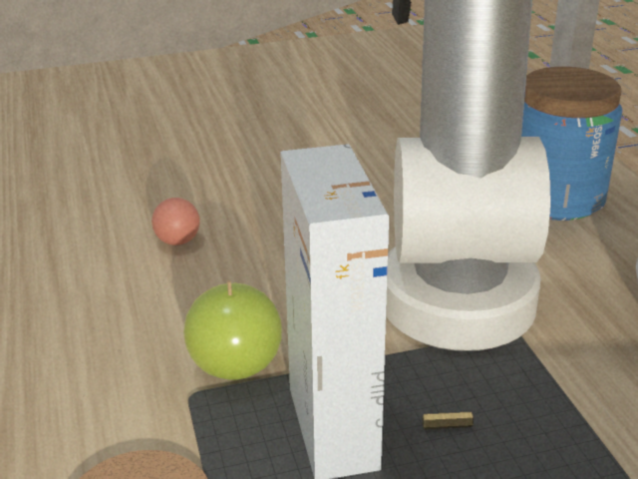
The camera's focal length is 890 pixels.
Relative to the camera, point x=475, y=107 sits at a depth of 57.0cm.
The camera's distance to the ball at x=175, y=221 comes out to 73.6cm.
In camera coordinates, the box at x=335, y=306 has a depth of 46.6cm.
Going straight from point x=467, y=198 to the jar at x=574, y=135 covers 19.9cm.
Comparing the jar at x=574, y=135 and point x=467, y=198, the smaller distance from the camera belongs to point x=467, y=198.
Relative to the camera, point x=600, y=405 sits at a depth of 58.7cm.
